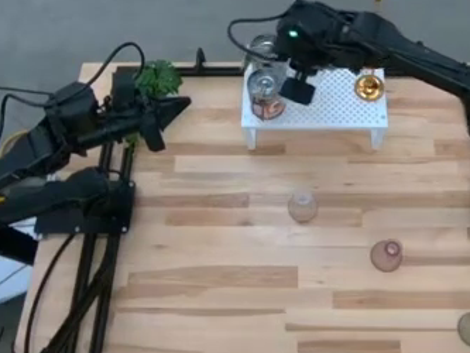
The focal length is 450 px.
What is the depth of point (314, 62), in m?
0.79
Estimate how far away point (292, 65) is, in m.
0.85
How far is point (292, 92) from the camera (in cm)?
82.1
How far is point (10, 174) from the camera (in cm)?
73.5
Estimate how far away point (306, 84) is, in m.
0.83
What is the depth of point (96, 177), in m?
0.93
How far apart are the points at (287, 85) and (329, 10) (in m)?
0.16
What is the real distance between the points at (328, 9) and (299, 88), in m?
0.15
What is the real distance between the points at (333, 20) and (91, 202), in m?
0.61
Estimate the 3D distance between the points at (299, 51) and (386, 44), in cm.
17.3
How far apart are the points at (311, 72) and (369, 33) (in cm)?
19.7
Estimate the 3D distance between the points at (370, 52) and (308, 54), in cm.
13.9
